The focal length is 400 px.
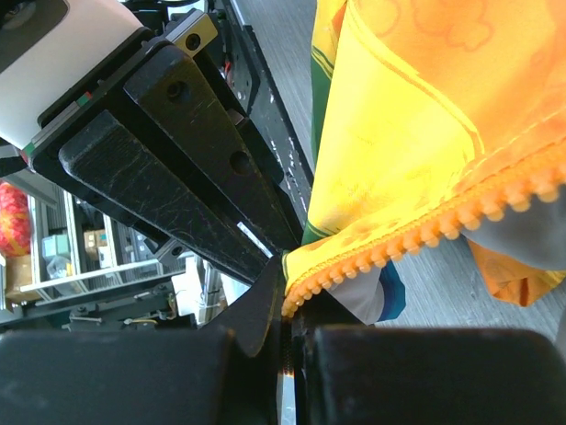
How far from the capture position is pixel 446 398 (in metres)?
0.030

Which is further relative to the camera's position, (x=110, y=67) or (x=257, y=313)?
(x=110, y=67)

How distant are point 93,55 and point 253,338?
0.112 metres

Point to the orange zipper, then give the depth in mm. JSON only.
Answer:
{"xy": [499, 198], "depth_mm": 74}

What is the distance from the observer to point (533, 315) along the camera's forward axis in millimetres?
156

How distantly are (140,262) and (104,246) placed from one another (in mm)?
379

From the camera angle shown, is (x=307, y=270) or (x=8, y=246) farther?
(x=8, y=246)

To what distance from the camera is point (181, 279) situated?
1095mm

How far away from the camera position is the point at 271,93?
392 mm

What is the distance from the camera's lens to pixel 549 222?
0.112 metres

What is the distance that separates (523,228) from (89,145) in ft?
0.439

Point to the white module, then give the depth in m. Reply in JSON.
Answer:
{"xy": [12, 55], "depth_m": 0.124}

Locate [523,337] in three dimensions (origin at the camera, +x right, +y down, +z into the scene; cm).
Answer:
(2.1, 1.1, 3.3)

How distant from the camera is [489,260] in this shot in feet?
0.485

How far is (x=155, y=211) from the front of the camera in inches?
5.36

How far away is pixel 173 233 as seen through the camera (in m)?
0.140

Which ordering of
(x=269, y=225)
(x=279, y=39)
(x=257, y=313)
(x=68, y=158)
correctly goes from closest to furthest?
(x=257, y=313), (x=68, y=158), (x=269, y=225), (x=279, y=39)

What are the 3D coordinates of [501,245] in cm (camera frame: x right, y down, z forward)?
(7.2, 1.1, 12.8)

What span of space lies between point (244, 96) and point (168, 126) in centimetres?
33.2
